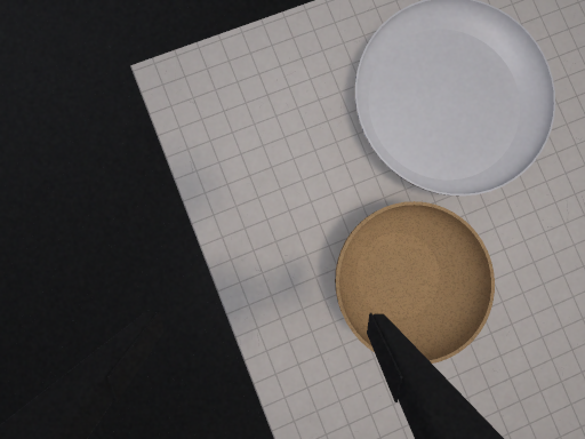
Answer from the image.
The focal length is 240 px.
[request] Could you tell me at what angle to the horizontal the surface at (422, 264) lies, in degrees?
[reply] 0
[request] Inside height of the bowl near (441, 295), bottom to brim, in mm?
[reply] 31
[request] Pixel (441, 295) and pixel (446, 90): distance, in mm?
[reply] 202
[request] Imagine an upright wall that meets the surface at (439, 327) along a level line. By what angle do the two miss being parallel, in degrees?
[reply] 45
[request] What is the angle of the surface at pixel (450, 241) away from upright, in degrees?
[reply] 44
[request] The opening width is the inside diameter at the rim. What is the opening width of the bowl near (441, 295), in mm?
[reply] 128
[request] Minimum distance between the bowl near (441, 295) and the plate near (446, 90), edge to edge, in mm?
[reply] 18
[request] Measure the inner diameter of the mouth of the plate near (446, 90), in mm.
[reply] 188
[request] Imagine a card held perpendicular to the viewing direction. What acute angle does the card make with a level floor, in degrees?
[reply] 3
